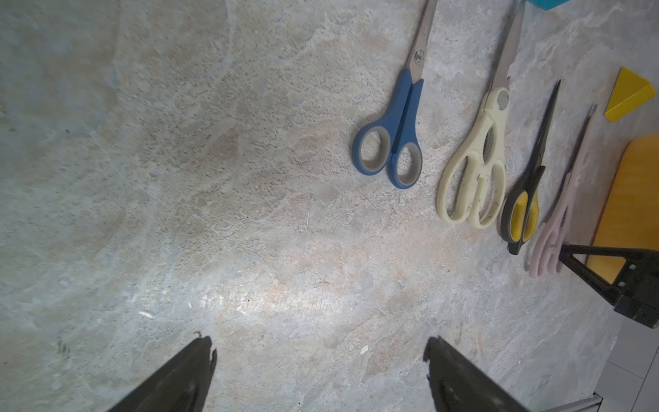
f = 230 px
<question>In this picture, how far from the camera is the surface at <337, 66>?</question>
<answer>15.5 cm.</answer>
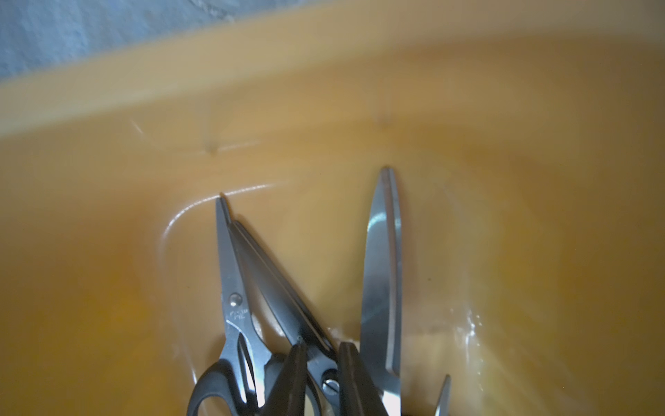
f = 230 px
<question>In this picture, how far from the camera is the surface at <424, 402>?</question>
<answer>10.7 cm.</answer>
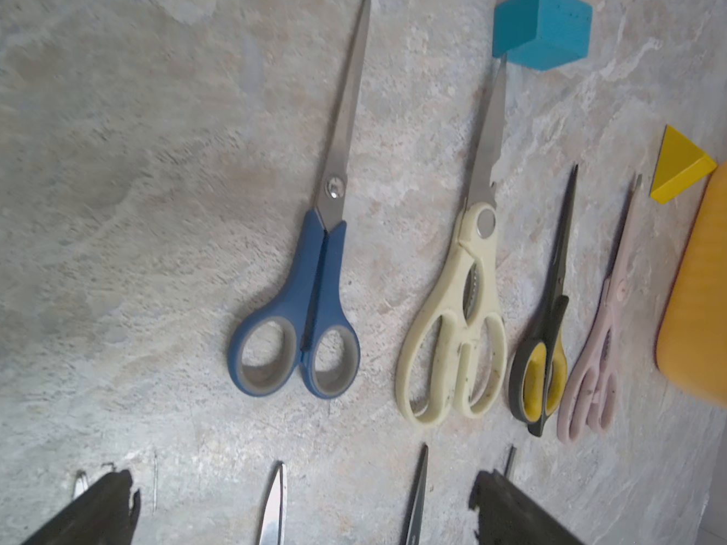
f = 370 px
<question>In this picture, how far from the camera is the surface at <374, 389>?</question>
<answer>19.9 cm.</answer>
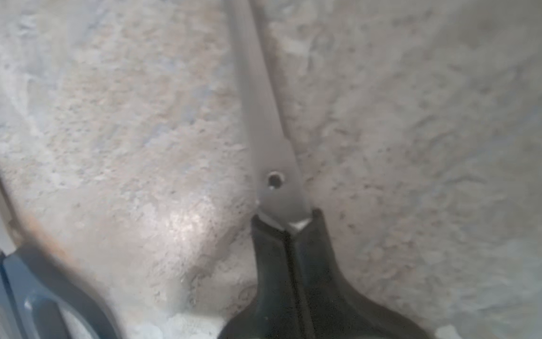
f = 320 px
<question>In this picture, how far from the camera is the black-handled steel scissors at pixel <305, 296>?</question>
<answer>9.2 cm.</answer>
